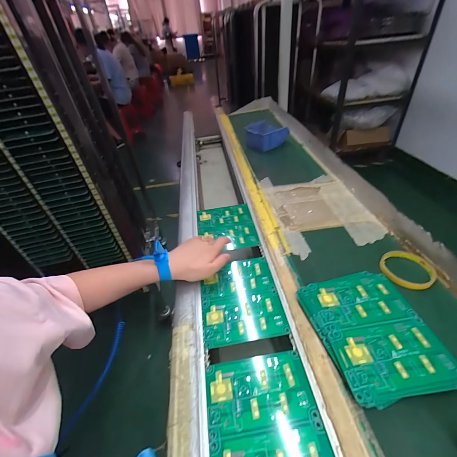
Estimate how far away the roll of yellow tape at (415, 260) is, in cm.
44.4
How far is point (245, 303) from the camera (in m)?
0.44
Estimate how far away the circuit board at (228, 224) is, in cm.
61.1
